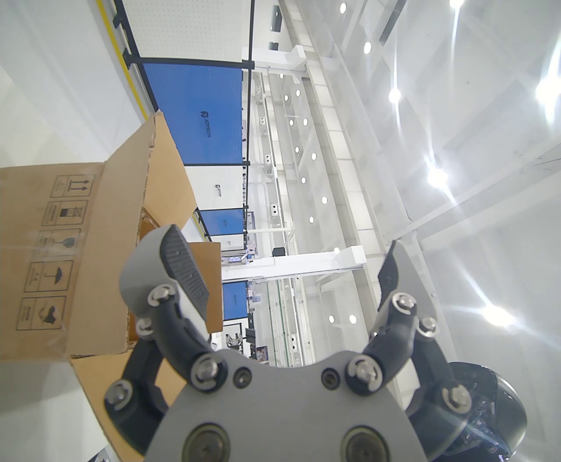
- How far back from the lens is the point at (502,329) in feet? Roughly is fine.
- Looks like 10 ft.
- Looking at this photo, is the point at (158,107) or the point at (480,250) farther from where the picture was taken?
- The point at (480,250) sits farther back.
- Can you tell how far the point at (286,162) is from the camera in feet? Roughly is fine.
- It's 28 ft away.
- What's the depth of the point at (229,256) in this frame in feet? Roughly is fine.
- I'd say 20 ft.
